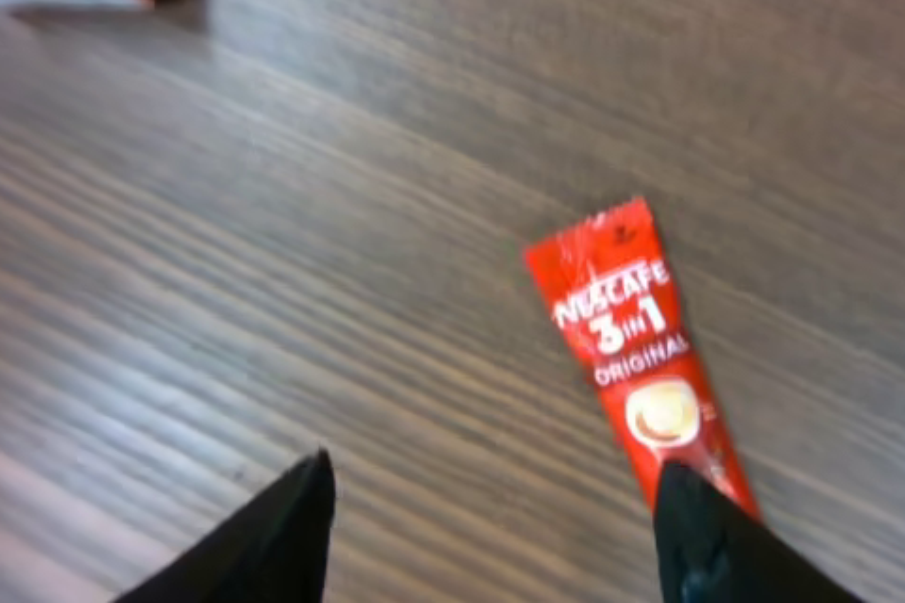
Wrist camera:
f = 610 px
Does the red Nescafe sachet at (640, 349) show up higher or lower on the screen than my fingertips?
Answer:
Higher.
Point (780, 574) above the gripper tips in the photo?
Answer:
No.
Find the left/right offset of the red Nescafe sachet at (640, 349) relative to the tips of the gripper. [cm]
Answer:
Right by 3.6 cm.
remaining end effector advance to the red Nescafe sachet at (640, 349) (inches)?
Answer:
2.2 in.
